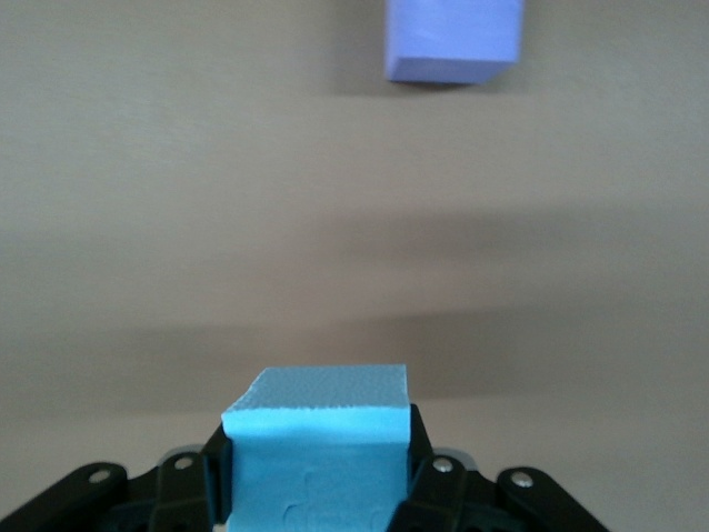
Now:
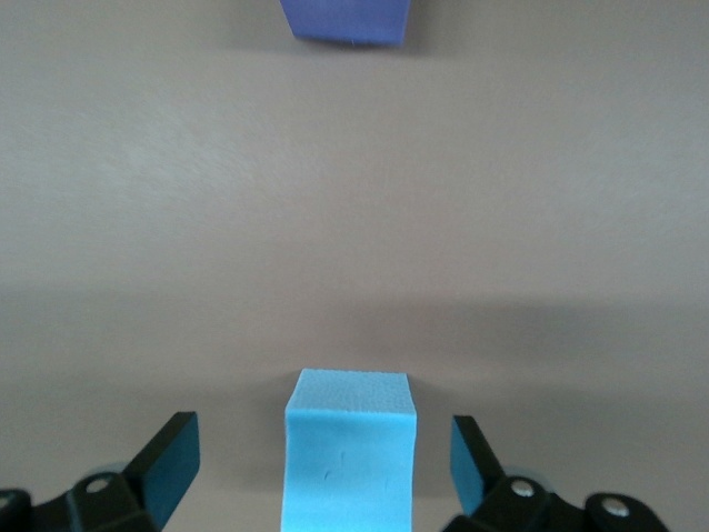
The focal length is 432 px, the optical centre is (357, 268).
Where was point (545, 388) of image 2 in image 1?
[595, 350]
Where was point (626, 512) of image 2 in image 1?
on the gripper
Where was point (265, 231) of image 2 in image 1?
[371, 248]
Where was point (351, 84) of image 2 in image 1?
[439, 119]
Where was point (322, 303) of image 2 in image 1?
[421, 301]
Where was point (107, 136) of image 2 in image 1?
[230, 177]
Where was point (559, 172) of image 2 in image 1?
[610, 181]
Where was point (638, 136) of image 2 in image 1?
[676, 146]
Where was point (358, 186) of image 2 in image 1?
[447, 204]
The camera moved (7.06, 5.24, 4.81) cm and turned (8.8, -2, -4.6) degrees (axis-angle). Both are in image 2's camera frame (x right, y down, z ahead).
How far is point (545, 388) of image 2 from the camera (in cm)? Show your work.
Match in image 1: (595, 350)
Lens distortion: small
Corrected for the turn = (595, 350) rotated by (-8.8, 2, 4.6) degrees = (616, 445)
Shift in x = 616 - 545 = 71 px
Pixels from centre = 616 - 357 = 259 px
Depth = (focal length * move right - pixels from centre * move ahead) / shift = (432 * 7.06 - 259 * 4.81) / 71 = (3049.92 - 1245.79) / 71 = 1804.13 / 71 = 25.4 cm
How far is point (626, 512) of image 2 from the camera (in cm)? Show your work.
Match in image 1: it moves with the camera, so can't triangulate
Depth by eye ~ 9.3 cm
